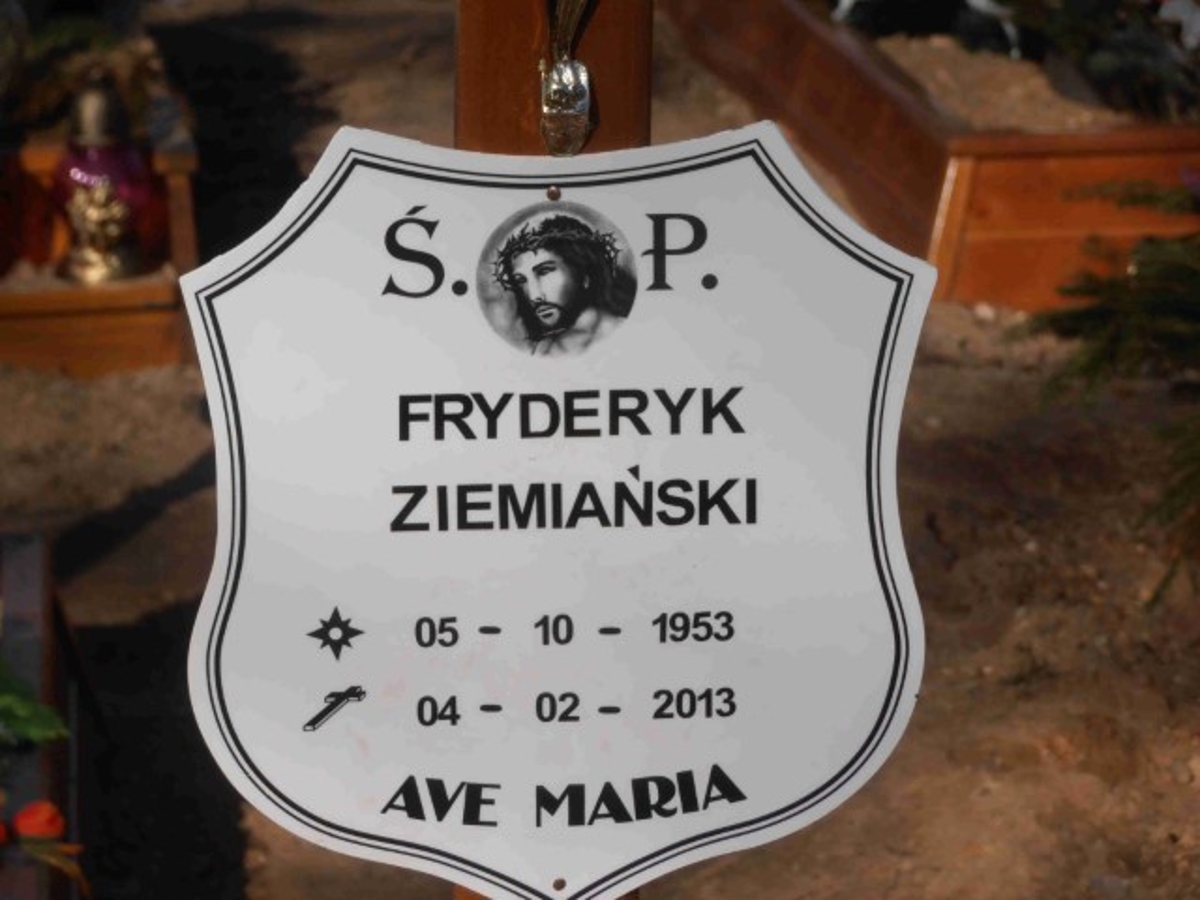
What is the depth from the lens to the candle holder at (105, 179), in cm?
710.0
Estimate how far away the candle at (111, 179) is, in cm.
710.0
